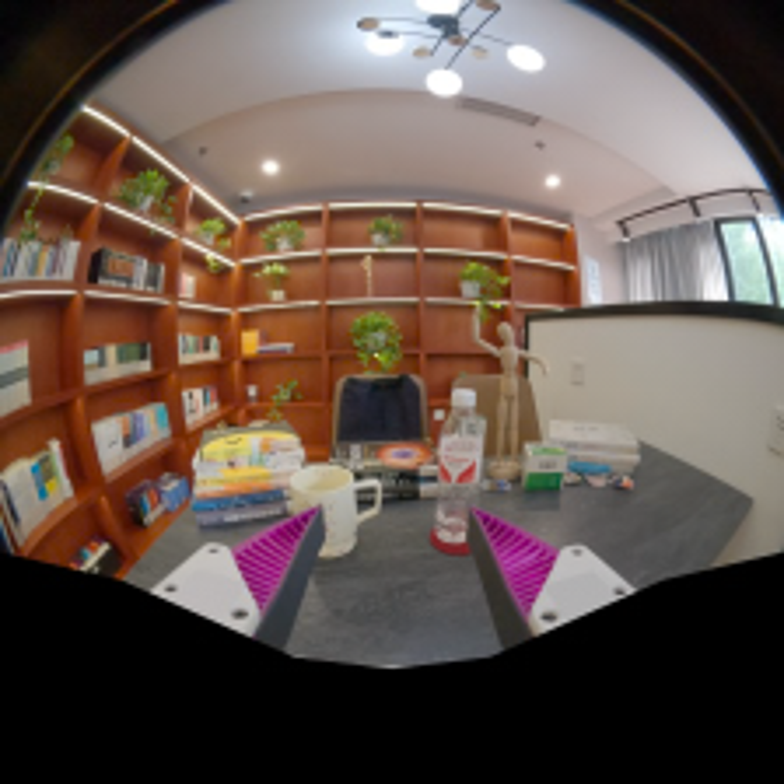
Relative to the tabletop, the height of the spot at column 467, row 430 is 177 millimetres.
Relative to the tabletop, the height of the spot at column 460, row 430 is 177 millimetres.
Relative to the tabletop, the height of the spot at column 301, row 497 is 102 millimetres.
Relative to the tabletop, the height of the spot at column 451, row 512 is 58 millimetres.
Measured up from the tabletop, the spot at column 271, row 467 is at 74 millimetres.
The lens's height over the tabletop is 287 millimetres.
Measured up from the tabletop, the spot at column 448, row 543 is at 0 millimetres.
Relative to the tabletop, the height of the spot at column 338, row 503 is 91 millimetres.
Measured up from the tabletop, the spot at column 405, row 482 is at 30 millimetres.
